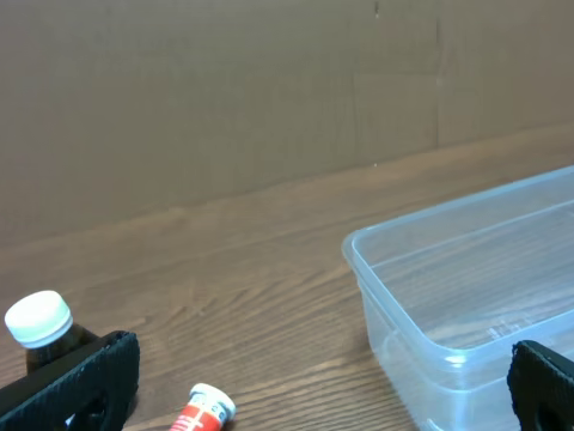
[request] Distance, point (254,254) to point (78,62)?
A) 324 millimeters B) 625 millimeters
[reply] A) 324 millimeters
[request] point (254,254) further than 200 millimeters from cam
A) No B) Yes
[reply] B) Yes
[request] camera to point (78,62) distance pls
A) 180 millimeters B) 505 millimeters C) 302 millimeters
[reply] B) 505 millimeters
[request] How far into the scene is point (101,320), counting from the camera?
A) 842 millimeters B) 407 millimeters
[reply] B) 407 millimeters
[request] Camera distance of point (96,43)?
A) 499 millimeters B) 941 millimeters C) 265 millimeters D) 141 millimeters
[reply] A) 499 millimeters
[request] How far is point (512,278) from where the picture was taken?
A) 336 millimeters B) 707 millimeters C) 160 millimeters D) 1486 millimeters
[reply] A) 336 millimeters
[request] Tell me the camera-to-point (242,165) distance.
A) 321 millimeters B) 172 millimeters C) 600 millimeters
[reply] C) 600 millimeters
